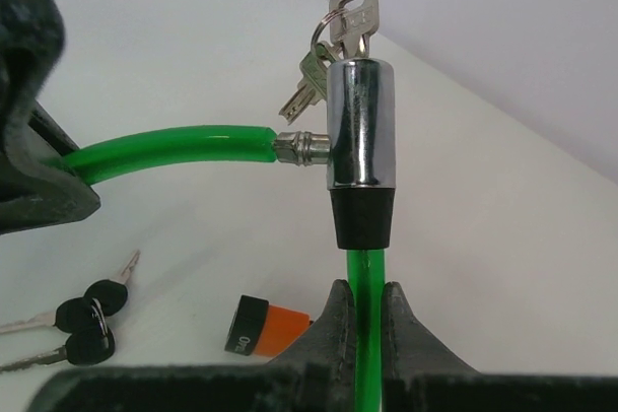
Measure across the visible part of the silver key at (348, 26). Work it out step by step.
Actual size ≈ 1.4 cm
Edge pixels: (330, 26), (379, 26)
Size in the image = 379 - 330 = 49 px
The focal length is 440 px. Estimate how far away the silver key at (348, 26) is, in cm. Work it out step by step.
Depth = focal length * actual size / size in the image = 440 * 1.4 / 49 = 12.6 cm
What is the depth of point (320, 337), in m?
0.10
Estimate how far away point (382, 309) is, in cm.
12.5
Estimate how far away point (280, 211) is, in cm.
35.5
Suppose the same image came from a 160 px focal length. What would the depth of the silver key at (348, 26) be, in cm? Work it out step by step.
Depth = focal length * actual size / size in the image = 160 * 1.4 / 49 = 4.6 cm
